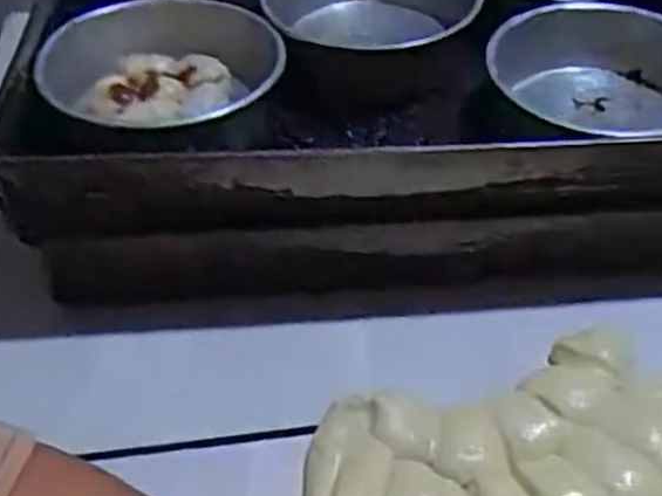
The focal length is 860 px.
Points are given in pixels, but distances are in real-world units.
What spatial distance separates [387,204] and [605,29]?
235 mm

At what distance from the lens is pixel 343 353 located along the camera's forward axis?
0.543 m

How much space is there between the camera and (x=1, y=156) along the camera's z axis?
1.566 ft

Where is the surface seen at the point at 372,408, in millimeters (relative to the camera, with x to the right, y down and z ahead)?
(23, 88, 477)

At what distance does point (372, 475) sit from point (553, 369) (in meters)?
0.121

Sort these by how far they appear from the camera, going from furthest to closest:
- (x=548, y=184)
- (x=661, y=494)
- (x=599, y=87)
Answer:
(x=599, y=87) → (x=548, y=184) → (x=661, y=494)

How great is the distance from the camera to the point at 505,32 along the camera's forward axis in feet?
1.913

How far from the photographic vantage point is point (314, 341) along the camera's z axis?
1.770 ft

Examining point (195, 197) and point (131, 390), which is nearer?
point (195, 197)

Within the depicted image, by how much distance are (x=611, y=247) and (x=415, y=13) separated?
274 millimetres

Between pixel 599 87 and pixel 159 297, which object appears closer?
pixel 159 297

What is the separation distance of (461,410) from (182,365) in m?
0.182

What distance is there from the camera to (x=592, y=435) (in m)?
0.456

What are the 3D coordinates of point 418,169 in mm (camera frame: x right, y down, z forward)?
(50, -45, 487)

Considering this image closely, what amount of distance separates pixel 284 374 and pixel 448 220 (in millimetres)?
143

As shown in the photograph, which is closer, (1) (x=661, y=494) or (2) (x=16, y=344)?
(1) (x=661, y=494)

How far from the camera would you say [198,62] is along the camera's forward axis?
60.6 centimetres

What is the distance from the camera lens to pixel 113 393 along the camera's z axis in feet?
1.824

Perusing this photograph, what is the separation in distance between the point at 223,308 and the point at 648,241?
0.266 meters

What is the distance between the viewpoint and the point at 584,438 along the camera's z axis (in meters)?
0.456

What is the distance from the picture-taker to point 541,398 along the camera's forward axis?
18.58 inches

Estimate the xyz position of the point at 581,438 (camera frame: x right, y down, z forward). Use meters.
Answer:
(0.134, 0.101, 0.456)

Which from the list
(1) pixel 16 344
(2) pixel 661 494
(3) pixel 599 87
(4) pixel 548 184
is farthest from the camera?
(3) pixel 599 87
